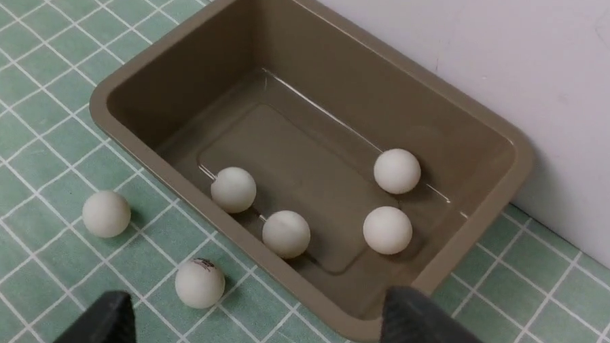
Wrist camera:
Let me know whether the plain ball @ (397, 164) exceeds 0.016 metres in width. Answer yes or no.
Yes.
